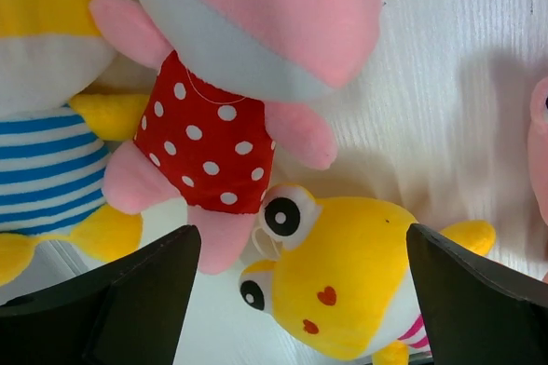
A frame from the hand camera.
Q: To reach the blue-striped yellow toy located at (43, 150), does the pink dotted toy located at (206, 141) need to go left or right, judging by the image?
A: left
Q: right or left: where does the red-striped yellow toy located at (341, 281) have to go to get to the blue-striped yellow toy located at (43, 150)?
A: left
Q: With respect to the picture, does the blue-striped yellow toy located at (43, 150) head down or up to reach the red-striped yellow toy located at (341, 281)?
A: down
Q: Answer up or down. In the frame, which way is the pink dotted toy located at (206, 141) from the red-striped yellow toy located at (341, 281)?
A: up
